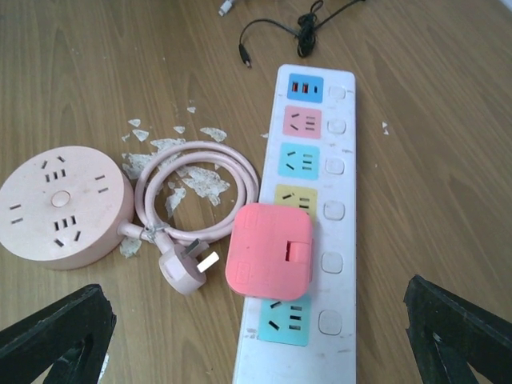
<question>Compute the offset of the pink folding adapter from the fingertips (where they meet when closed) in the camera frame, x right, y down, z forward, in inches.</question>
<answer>0.3, 0.1, 4.7</answer>
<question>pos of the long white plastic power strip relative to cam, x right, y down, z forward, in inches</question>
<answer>1.4, 4.1, 8.1</answer>
